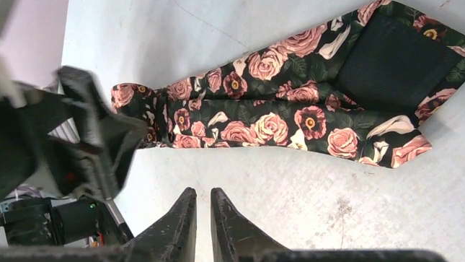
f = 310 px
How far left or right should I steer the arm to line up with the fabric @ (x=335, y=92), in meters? My estimate is 0.082 meters to the right.
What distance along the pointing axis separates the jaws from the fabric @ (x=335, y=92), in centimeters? Around 7.1 centimeters forward.
